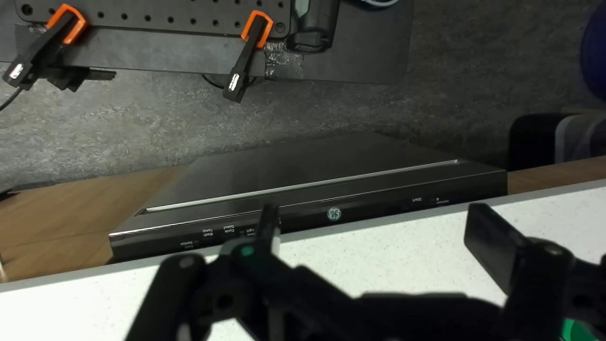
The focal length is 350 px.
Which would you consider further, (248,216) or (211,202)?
(211,202)

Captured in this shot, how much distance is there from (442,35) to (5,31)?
1.374 m

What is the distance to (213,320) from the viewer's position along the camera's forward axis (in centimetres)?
11.5

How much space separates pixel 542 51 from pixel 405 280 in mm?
1442

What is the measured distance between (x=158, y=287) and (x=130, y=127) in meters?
1.406

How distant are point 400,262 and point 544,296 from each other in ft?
1.364

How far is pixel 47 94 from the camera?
50.76 inches

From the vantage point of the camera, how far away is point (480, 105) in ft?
4.788

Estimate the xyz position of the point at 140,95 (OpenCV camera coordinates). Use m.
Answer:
(-0.622, -0.285, 1.317)

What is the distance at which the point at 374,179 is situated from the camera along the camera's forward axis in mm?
600

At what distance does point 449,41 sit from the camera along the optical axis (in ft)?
4.569

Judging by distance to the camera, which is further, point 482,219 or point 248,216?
point 248,216

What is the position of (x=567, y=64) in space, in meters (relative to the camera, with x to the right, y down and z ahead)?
(1.121, -0.455, 1.478)

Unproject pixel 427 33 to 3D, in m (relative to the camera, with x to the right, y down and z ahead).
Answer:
(0.487, -0.544, 1.376)

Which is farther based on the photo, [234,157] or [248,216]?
[234,157]

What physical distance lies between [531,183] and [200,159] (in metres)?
0.972

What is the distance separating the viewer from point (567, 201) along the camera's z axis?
49.5 centimetres

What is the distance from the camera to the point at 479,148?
149.8 centimetres

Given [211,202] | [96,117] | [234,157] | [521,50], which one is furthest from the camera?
[521,50]

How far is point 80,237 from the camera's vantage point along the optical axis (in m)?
0.614

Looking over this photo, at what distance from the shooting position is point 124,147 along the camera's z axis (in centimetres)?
135.2

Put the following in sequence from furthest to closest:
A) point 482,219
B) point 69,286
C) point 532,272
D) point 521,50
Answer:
point 521,50 → point 69,286 → point 482,219 → point 532,272

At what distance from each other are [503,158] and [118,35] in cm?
154.7
